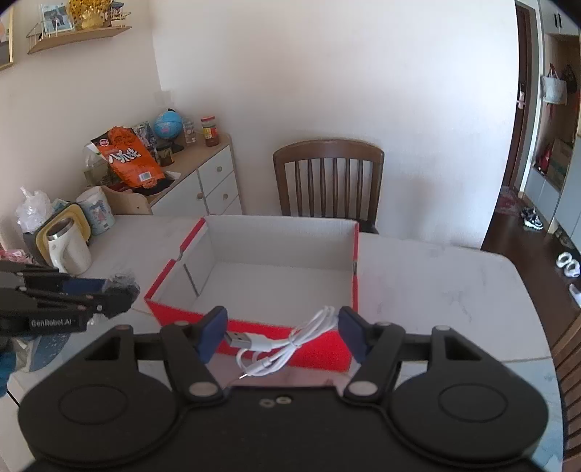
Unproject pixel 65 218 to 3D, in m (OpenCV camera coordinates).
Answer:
(-0.567, -0.078, 0.525)

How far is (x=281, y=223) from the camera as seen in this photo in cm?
45.5

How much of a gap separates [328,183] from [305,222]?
758mm

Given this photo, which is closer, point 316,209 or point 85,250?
point 85,250

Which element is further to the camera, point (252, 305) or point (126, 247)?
point (126, 247)

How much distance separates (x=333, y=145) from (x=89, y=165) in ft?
3.04

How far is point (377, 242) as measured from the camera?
546 mm

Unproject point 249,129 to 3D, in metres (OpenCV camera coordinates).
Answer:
(-0.157, -0.534, 1.118)

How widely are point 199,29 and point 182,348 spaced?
50.68 inches

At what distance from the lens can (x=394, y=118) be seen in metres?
0.93

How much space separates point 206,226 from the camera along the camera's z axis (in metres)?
0.48

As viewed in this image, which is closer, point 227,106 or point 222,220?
point 222,220

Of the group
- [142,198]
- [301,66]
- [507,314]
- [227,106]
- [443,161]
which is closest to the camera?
[507,314]

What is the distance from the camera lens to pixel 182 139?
1.18 meters

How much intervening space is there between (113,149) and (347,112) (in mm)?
862

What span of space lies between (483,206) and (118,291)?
138.5 centimetres

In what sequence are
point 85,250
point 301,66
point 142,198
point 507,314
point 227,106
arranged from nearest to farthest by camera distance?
point 507,314
point 85,250
point 142,198
point 301,66
point 227,106

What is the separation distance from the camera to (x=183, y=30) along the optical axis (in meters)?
0.85

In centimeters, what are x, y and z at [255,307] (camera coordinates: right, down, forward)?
(-5.0, 9.9, 44.6)

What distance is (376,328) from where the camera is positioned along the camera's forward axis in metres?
0.10

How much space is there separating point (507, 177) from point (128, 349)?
335.9 centimetres

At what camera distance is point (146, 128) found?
1.02 meters

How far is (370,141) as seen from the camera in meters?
1.02
